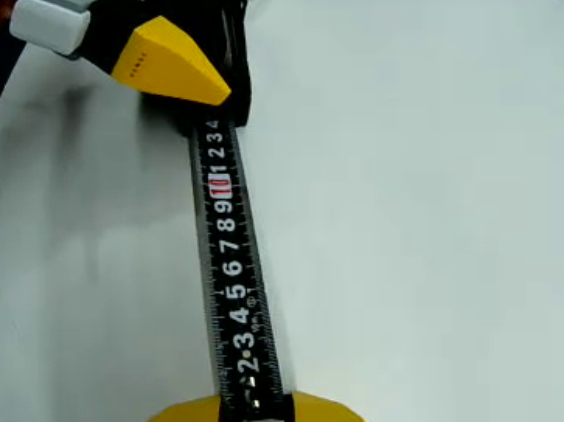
depth of the tape measure seen at column 250, row 391: 4.2 inches
true width of the tape measure seen at column 250, row 391: 0.8 inches
